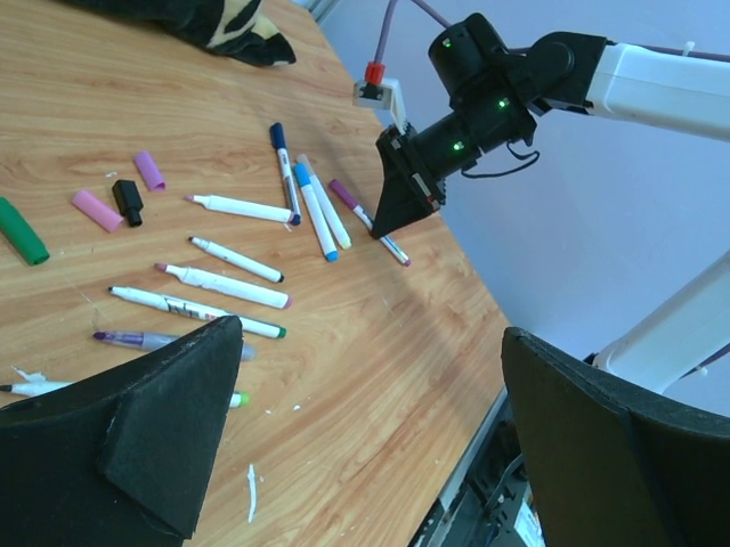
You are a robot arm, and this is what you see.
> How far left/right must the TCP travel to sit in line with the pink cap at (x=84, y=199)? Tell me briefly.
Close to 19.0 centimetres to the left.
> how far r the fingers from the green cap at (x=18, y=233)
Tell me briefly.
Something like 22.4 centimetres.
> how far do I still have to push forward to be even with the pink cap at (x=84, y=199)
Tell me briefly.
Something like 13.8 centimetres.
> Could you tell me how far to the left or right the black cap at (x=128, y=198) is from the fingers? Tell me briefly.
It's 17.2 centimetres to the left.
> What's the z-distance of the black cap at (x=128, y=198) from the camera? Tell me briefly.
The camera is 30.8 centimetres from the black cap at (x=128, y=198).
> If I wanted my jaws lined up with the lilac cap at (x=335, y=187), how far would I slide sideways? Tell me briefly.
Probably 5.1 centimetres to the left.
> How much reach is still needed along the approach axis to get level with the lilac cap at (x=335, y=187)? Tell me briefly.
Close to 34.7 centimetres.
